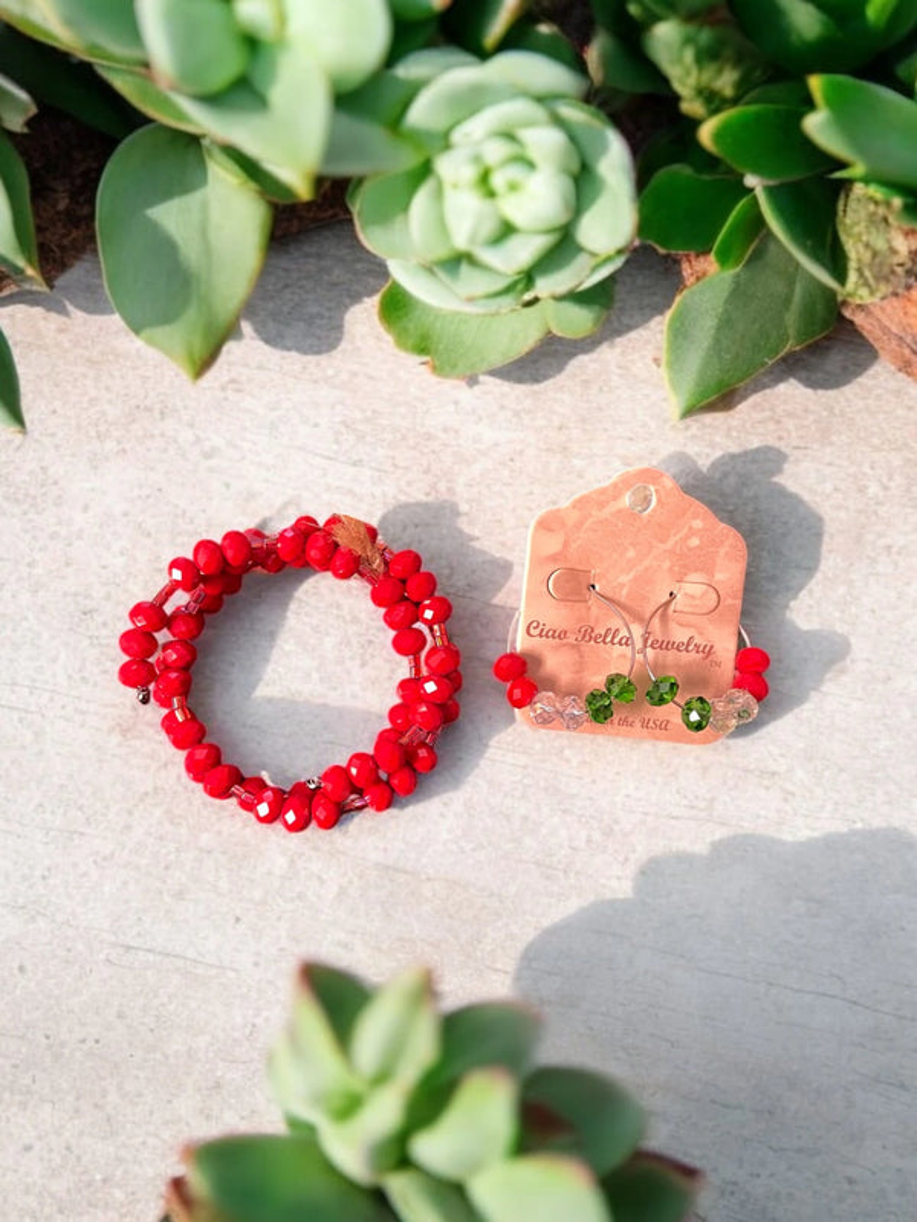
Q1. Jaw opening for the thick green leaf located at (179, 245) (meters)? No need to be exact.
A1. 0.03 m

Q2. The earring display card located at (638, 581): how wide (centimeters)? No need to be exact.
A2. 5 cm

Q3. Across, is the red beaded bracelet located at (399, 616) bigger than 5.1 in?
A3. Nope

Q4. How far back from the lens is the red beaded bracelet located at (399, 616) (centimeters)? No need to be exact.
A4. 40 cm

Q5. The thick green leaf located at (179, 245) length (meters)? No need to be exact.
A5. 0.05 m

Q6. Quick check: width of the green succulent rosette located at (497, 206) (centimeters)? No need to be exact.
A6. 6 cm

